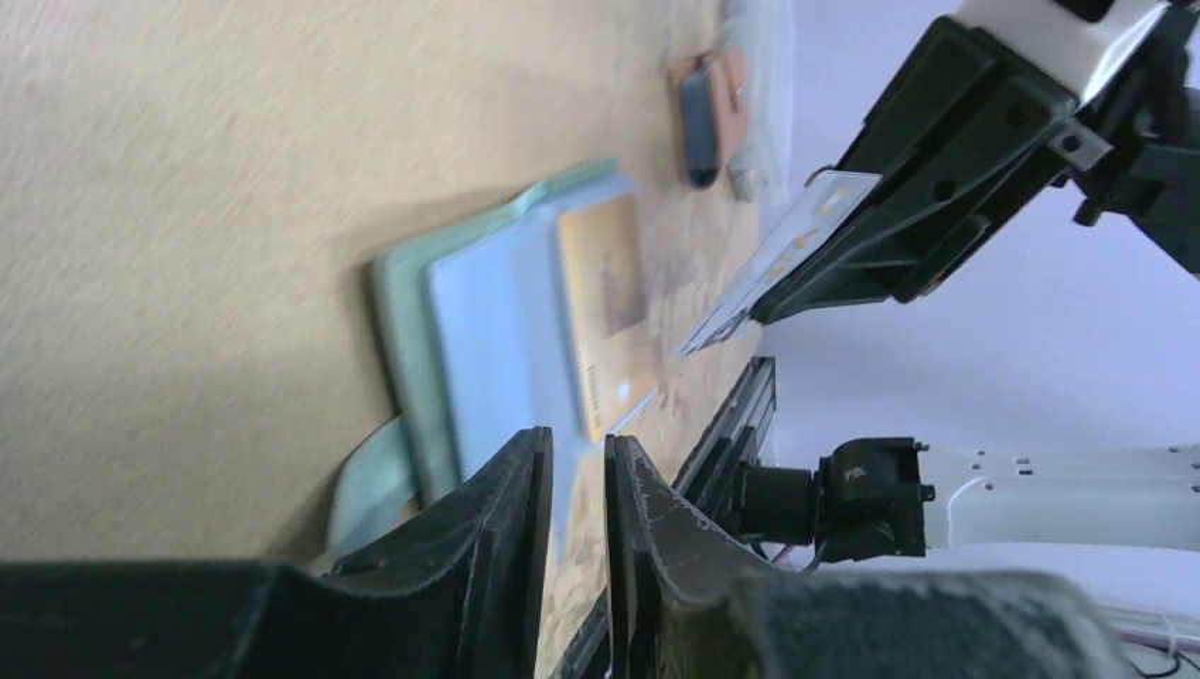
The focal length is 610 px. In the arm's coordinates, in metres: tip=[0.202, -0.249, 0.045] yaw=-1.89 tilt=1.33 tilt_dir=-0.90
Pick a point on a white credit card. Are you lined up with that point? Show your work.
White credit card: at (835, 191)
Going straight down, the gripper lands at: (479, 439)
Error right in the image ≈ 0.090 m
Error up in the image ≈ 0.085 m
Image right, in the arm's axes = (cos(yaw), sin(yaw)) = (cos(-1.89), sin(-1.89)) = (-0.314, -0.949)
Image up, in the arm's axes = (-sin(yaw), cos(yaw)) = (0.949, -0.314)
Move = error right × image right + error up × image up = 0.090 × (-0.314, -0.949) + 0.085 × (0.949, -0.314) = (0.052, -0.112) m
Goal = tip + move = (0.202, -0.249) + (0.052, -0.112) = (0.254, -0.361) m
Length of the move = √(0.052² + (-0.112)²) = 0.123 m
Lined up (within 0.02 m)? 0.123 ≥ 0.02, so no
